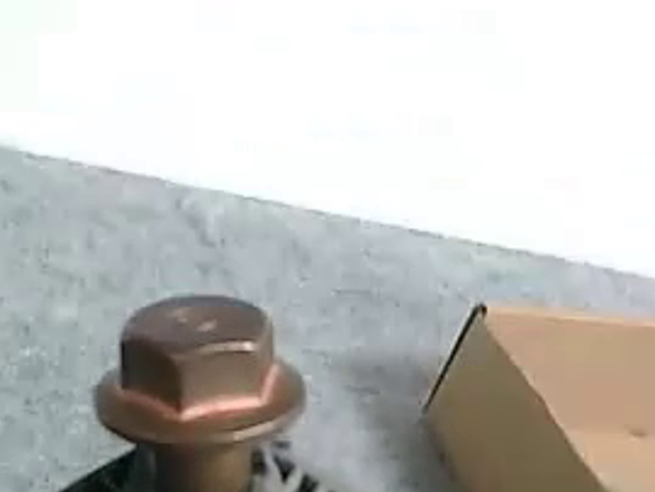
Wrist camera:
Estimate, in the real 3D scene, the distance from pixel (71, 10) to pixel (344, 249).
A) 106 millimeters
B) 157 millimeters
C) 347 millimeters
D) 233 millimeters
B)
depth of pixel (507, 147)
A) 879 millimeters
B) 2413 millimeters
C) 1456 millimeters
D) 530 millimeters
D)
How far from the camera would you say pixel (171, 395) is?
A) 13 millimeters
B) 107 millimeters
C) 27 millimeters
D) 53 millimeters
B)
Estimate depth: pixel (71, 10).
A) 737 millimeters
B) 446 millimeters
B)
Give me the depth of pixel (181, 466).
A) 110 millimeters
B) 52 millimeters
A)
